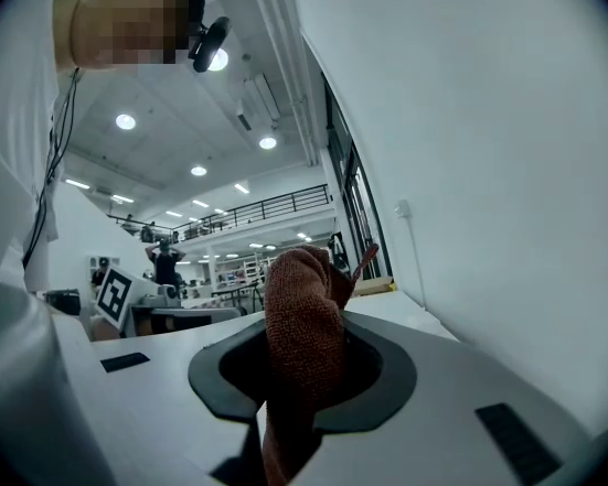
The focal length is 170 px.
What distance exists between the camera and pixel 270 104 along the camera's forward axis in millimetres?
3348

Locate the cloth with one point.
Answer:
[300,290]

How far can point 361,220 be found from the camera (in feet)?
9.555

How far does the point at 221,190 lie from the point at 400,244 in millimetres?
5700

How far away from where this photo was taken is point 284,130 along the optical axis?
4293mm

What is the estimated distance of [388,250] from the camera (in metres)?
1.152

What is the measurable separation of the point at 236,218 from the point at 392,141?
5498 millimetres

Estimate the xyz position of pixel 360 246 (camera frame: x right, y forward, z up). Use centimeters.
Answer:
(124.0, 359.7, -8.4)

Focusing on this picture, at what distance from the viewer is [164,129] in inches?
120.83

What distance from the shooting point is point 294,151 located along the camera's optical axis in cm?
495.7

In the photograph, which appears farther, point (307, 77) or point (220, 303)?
point (307, 77)

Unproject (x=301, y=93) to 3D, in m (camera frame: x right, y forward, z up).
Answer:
(-0.051, 2.873, 3.311)

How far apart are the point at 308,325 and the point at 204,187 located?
6.391 metres

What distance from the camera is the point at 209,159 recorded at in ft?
14.850

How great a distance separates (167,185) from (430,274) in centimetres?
728.5

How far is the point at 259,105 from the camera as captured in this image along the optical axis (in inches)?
130.40

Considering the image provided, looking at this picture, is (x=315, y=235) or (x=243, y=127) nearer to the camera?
(x=243, y=127)
